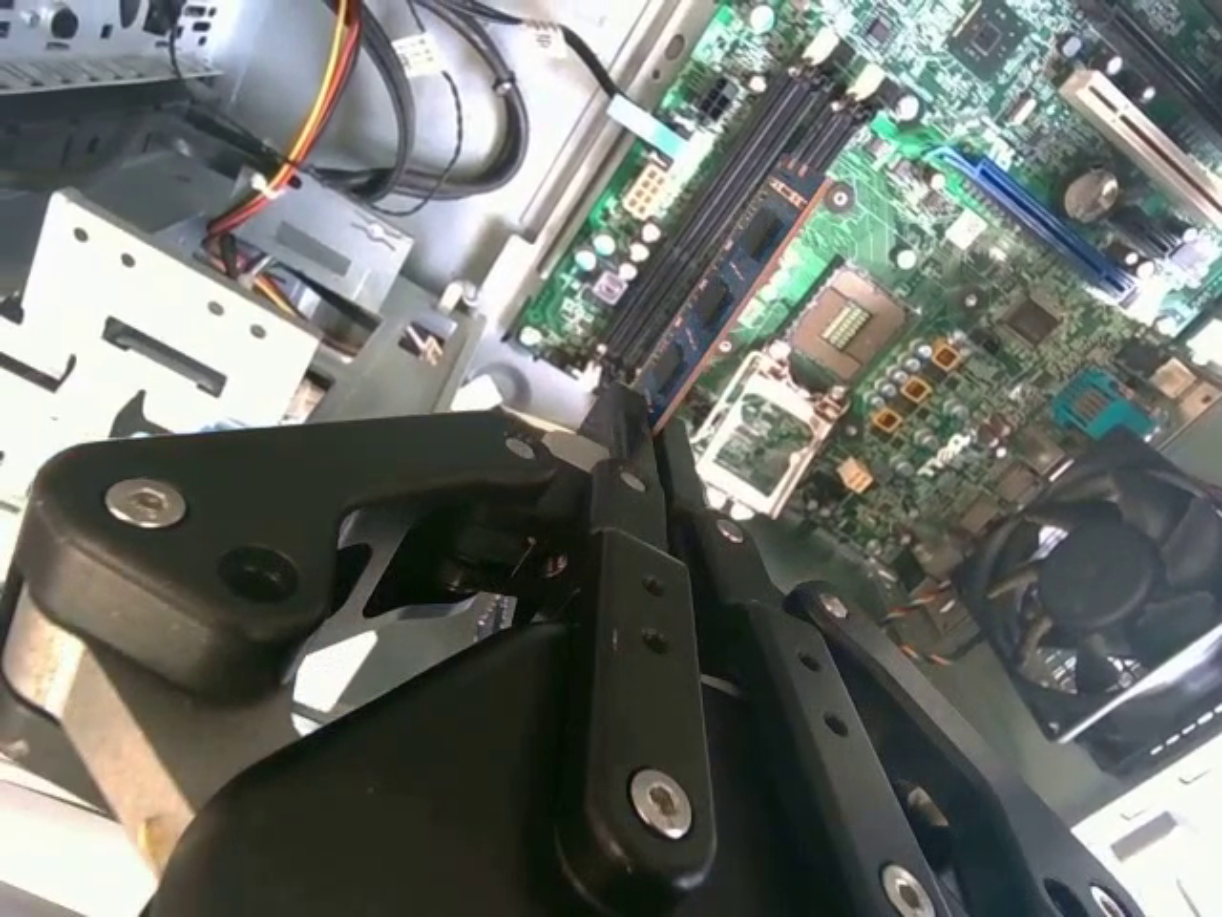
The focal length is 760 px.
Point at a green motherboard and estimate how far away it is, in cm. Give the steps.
Position in the image: (957, 352)
Edges: (670, 89), (1173, 413)
Size in the image = sqrt((1173 - 670)^2 + (413 - 89)^2) = 598 px
True size: about 24.9 cm
Distance from the camera = focal length * true size / size in the image = 760 * 24.9 / 598 = 31.6 cm
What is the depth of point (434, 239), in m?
0.322
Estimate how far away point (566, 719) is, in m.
0.074
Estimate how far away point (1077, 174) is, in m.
0.296
